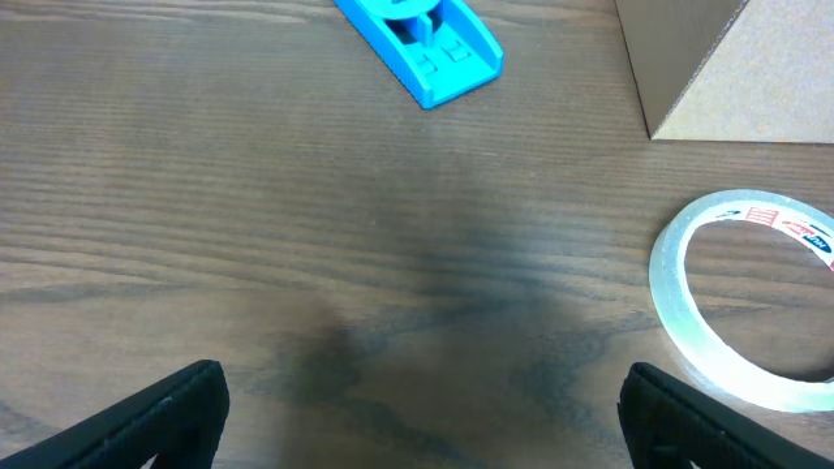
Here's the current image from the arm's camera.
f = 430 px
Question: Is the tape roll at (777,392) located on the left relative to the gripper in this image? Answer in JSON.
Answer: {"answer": false}

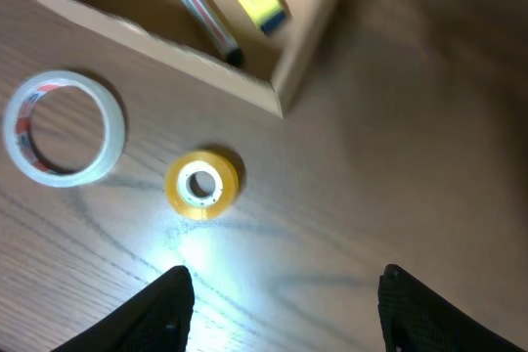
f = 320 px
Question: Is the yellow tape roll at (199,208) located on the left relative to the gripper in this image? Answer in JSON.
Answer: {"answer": true}

